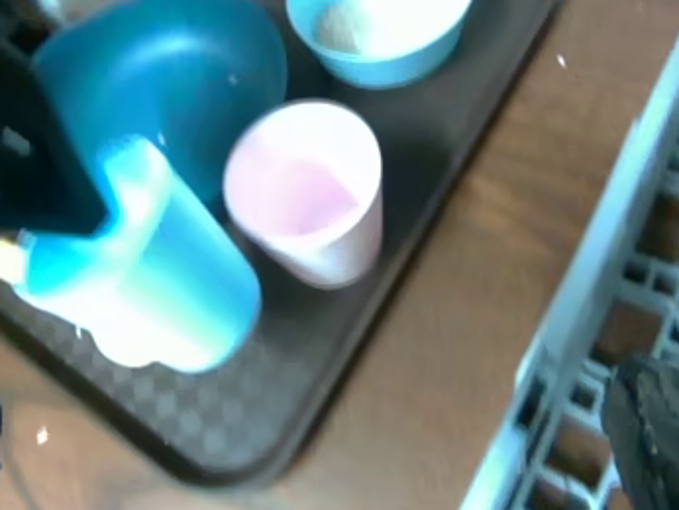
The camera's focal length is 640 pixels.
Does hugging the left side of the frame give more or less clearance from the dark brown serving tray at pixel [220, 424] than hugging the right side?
less
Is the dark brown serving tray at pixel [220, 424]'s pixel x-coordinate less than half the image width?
yes
